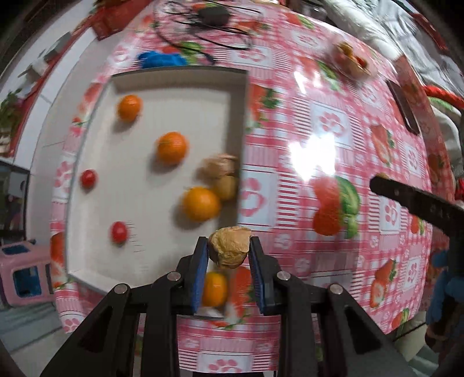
Sweeping your gaze up the frame from its lower edge, which would you notice first, the tangerine located at x=173, y=144 or the yellowish fruit located at x=200, y=203?
a: the tangerine b: the yellowish fruit
-> b: the yellowish fruit
Which of the yellowish fruit located at x=200, y=203 or the tangerine located at x=173, y=144 leaves more empty space between itself and the top of the image?
a: the tangerine b: the yellowish fruit
-> b: the yellowish fruit
